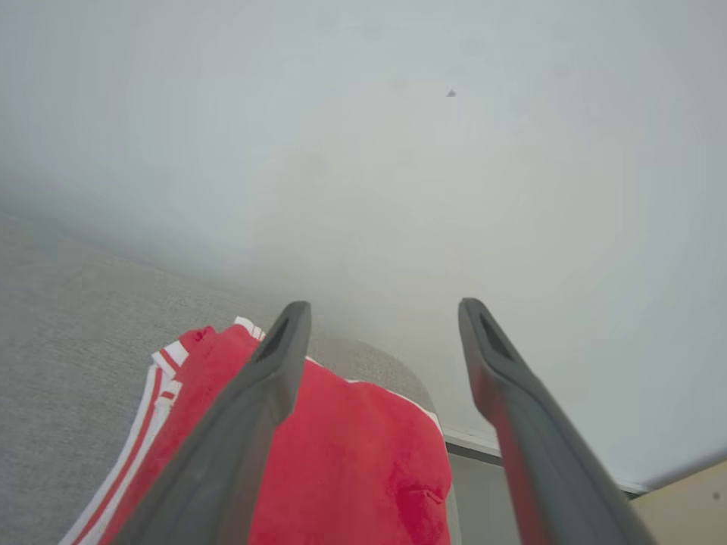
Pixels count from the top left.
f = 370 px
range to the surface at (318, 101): 34cm
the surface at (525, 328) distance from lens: 47cm
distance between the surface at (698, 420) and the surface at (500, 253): 53cm
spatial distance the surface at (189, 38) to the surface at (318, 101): 11cm
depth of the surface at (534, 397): 7cm
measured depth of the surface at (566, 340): 48cm
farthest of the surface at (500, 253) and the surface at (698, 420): the surface at (698, 420)
